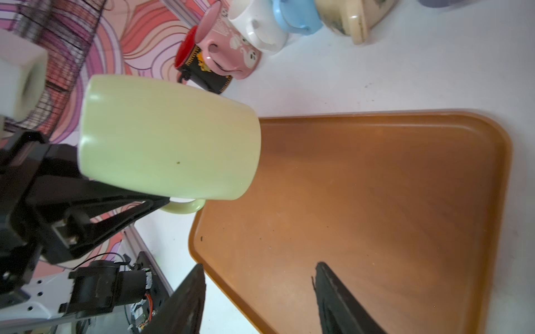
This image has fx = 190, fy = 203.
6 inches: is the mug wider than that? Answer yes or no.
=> No
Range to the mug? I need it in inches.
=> 4.6 inches
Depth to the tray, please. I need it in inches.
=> 7.9 inches
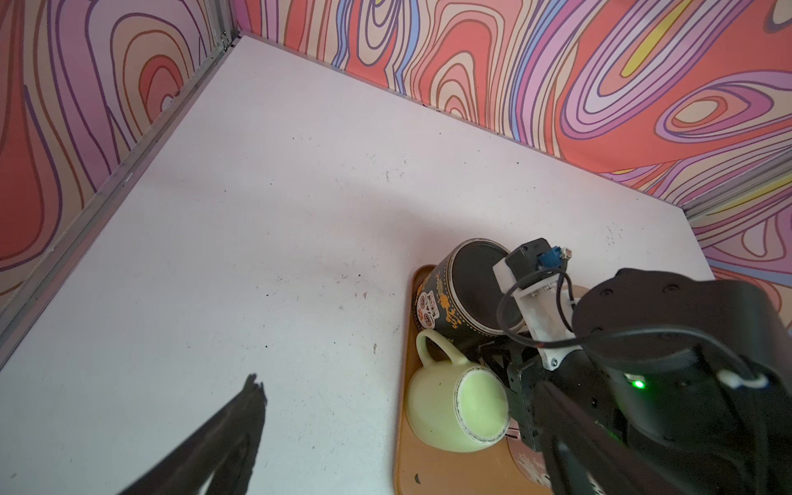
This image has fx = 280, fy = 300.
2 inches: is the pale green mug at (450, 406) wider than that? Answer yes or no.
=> Yes
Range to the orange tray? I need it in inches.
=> 12.1 inches
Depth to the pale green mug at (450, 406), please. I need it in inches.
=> 9.6 inches
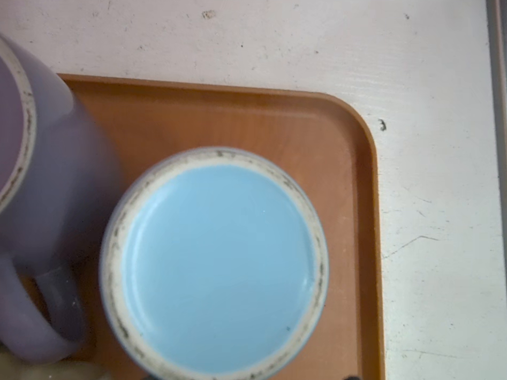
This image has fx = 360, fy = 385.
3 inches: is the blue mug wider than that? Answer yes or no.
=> No
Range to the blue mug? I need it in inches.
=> 3.7 inches
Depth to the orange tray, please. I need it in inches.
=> 8.0 inches
